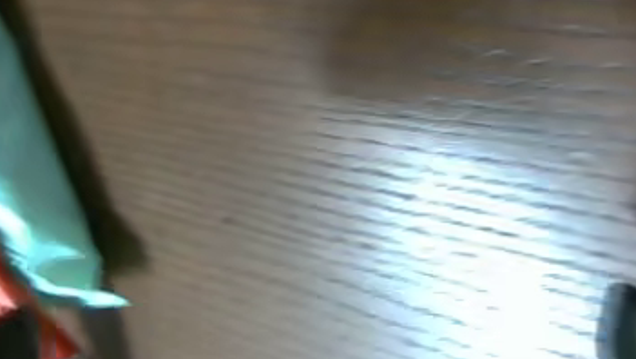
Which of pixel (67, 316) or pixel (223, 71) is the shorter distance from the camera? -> pixel (223, 71)
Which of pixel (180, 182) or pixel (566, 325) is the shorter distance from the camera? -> pixel (566, 325)
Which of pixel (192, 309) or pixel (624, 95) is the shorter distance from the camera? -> pixel (624, 95)
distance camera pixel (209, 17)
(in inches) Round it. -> 5
